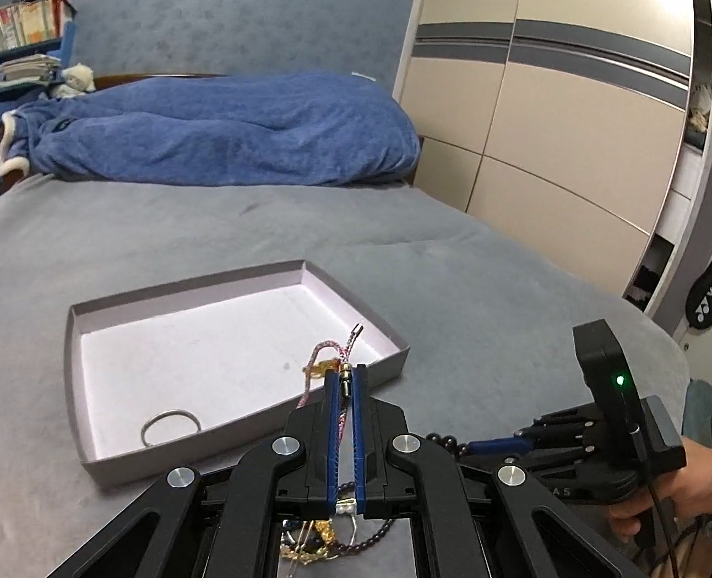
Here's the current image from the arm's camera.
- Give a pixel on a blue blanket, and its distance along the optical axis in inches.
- (215, 130), 34.0 inches
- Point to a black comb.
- I can't see the black comb here.
